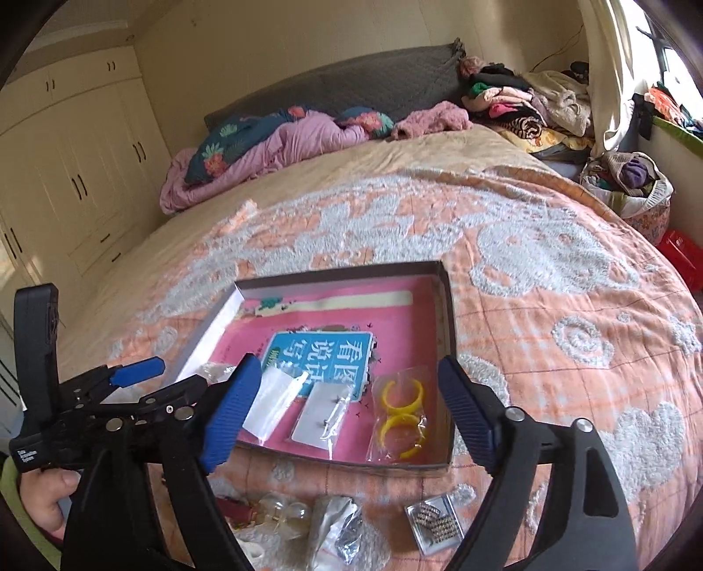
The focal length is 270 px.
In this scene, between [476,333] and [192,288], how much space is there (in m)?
0.53

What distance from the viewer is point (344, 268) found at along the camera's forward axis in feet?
1.12

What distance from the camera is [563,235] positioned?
0.32 m

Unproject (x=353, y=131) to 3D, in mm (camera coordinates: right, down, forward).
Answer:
(24, -848, 1282)

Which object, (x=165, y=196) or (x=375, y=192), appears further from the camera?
(x=165, y=196)

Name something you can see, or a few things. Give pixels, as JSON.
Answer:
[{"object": "clear bag", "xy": [402, 415]}]

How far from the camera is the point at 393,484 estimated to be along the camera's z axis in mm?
165

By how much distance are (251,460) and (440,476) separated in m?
0.17

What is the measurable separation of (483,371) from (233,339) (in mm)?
304

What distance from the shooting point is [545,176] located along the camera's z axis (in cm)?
45.4

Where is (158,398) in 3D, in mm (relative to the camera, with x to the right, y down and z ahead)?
(-119, 69, 128)

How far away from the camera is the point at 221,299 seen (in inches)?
14.31

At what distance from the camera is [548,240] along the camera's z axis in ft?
1.07

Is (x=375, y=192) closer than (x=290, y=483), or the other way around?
(x=290, y=483)

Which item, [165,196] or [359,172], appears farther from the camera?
[165,196]

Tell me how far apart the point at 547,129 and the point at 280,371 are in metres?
1.65

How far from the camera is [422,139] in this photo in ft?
3.56

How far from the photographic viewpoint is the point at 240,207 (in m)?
0.76
